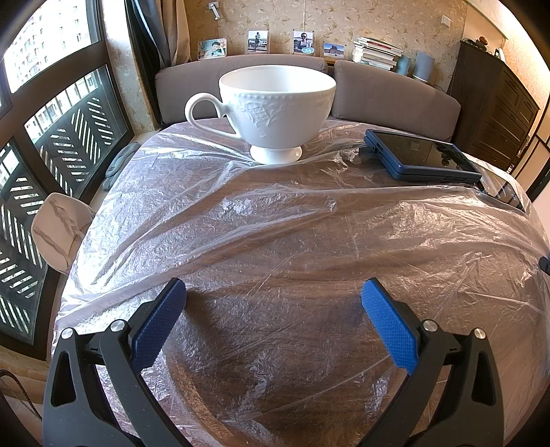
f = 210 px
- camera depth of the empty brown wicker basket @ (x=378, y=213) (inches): Can't see any empty brown wicker basket.
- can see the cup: Yes.
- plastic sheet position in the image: (x=275, y=219)
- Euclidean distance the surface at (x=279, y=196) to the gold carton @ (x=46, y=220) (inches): No gold carton in this image.
